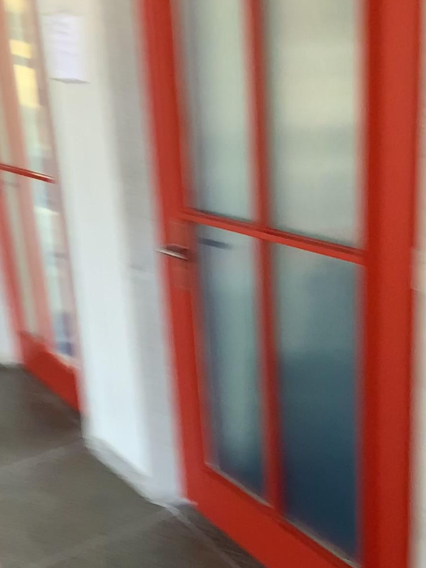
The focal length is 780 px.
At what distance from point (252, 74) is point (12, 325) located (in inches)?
88.7

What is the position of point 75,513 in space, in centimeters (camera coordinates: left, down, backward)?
(49, 82, -276)

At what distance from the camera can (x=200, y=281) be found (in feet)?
8.64

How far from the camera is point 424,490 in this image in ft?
5.28

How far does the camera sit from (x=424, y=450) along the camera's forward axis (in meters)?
1.59

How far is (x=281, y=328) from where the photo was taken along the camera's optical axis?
209cm

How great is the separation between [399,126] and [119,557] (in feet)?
5.61

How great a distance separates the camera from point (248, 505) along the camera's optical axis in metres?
2.38

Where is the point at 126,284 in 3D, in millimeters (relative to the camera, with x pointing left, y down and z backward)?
(285, 3, -2586)

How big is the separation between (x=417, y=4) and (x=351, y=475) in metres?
1.09

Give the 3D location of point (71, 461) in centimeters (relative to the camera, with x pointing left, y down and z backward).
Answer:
(57, 71, -310)

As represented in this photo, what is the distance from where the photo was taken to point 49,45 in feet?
8.49

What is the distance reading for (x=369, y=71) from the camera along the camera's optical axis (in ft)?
5.21

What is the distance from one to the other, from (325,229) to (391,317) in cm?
39

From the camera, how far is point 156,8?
7.79ft

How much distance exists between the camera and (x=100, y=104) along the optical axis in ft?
8.15

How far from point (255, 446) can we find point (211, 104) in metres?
0.99
